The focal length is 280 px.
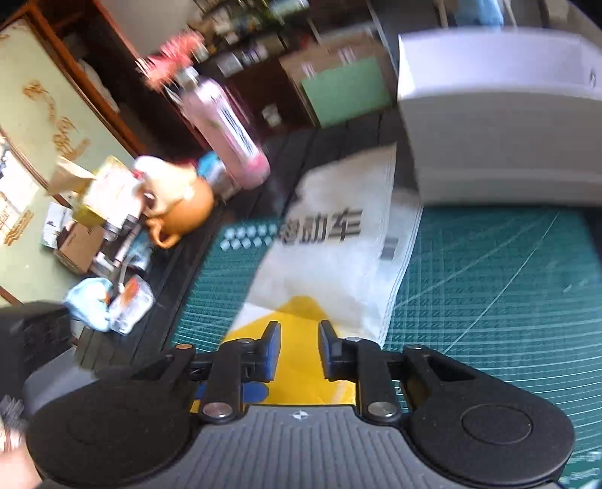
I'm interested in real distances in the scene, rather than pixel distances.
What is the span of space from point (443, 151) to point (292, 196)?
224mm

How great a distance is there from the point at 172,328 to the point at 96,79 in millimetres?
2748

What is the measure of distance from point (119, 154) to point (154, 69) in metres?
1.768

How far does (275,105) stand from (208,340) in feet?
6.403

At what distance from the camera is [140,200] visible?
0.406 meters

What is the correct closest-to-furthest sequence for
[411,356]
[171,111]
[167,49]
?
[411,356] → [167,49] → [171,111]

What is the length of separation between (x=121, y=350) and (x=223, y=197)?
30.0 centimetres

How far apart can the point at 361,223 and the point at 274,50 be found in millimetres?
1827

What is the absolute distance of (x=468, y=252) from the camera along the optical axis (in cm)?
21.5

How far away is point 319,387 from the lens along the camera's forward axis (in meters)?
0.207

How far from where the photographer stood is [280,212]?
36.2 centimetres

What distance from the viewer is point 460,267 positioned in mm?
211

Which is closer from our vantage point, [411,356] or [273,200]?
[411,356]

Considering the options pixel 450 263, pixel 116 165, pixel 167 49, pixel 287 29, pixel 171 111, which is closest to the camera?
pixel 450 263

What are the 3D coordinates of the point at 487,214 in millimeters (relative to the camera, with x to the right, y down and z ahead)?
(179, -46, 225)

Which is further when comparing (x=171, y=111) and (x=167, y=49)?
(x=171, y=111)

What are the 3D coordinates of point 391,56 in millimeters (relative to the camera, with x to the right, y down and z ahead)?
(594, -1354, 1405)

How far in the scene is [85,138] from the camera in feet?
4.336

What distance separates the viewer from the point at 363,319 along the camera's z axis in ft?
0.741

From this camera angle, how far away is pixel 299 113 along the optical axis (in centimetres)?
174.4

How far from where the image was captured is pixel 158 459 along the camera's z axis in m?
0.036

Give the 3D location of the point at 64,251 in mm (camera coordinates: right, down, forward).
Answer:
(-1188, -56, 1030)

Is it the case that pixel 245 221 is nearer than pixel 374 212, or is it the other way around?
pixel 374 212
